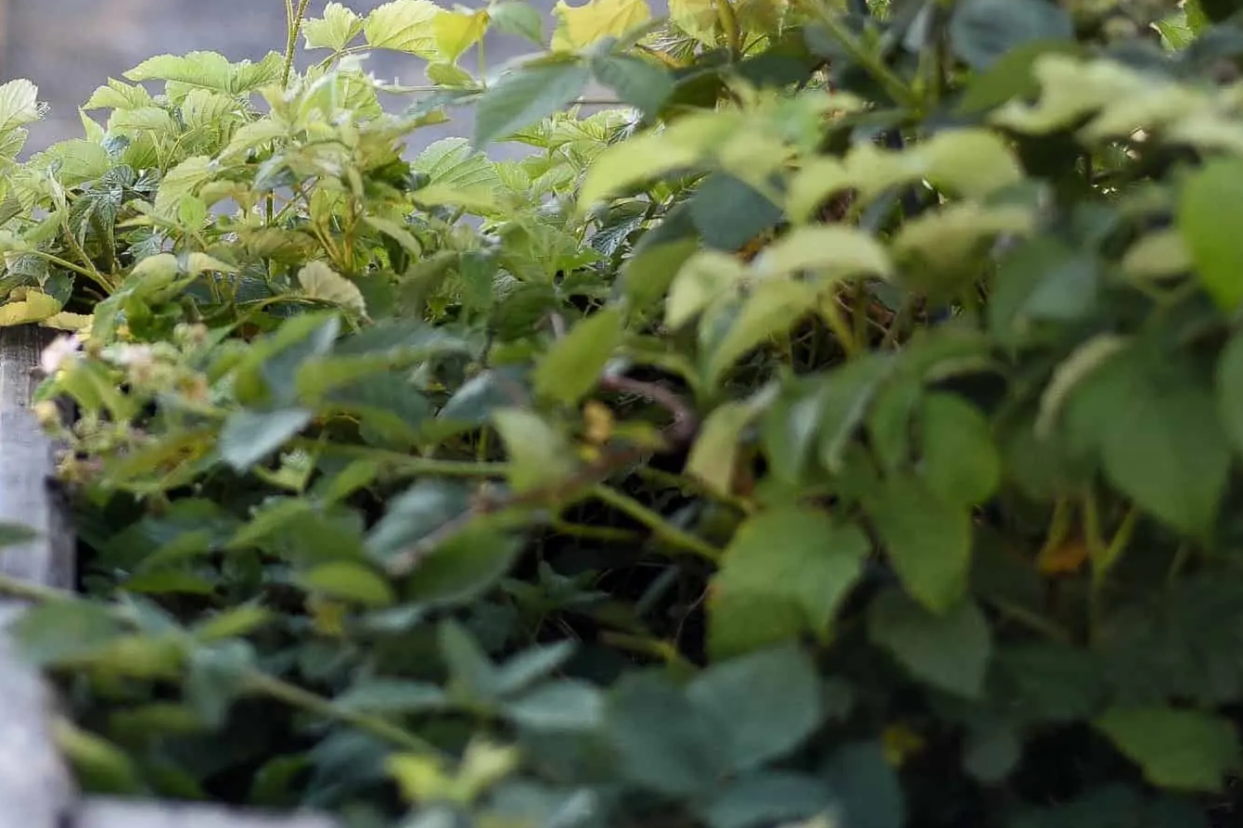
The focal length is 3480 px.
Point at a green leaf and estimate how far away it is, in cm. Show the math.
Pixel: (1154, 437)
Endpoints: (1104, 364), (1212, 526)
Size in the image = √((1212 - 1104)² + (526 - 364)²) = 195 px
Actual size ≈ 7.5 cm
Distance from the camera = focal length × actual size / size in the image = 3480 × 7.5 / 195 = 133.8 cm
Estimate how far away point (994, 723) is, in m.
1.413
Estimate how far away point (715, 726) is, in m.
1.371
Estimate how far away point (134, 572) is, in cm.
153.7
